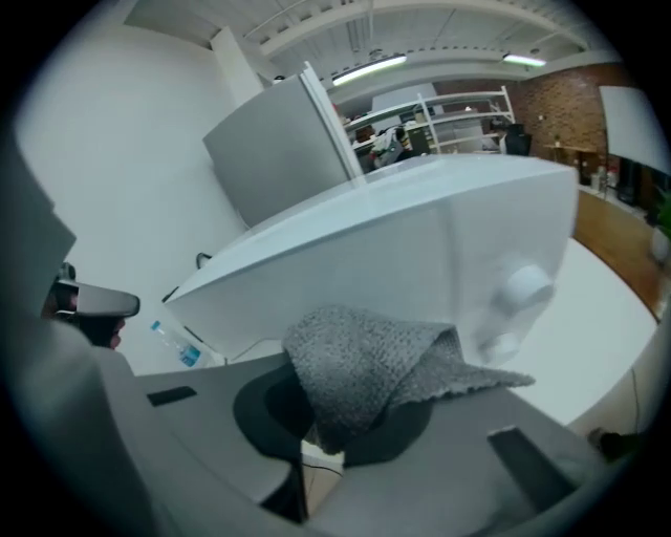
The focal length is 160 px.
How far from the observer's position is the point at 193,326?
181 mm

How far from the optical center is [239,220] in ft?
2.439

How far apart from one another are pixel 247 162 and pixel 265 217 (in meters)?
0.242

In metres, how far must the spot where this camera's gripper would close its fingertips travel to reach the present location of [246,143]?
0.732

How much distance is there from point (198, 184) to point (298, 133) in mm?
522

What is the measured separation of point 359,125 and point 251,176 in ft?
10.555

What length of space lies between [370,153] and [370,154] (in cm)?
1.1

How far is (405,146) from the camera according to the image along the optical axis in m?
1.111

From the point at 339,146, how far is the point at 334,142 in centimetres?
2.2

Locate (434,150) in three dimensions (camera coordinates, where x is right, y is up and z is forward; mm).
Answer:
(1740, 2050, 2149)

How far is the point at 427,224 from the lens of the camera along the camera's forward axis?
7.0 centimetres

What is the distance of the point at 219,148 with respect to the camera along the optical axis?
0.469m

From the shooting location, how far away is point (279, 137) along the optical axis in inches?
18.75

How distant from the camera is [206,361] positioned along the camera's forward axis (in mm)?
348

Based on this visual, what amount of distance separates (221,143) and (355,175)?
1.872 feet

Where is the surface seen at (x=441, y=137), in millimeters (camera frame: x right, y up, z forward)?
(1824, 2217, 1961)

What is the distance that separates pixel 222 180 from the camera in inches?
21.41

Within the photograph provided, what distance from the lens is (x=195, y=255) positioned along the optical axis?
49.6cm

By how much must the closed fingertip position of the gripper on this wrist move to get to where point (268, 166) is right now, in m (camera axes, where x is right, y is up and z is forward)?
(-0.255, 0.445, 0.423)

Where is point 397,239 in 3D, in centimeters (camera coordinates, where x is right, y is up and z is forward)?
(3.2, 1.4, 7.7)
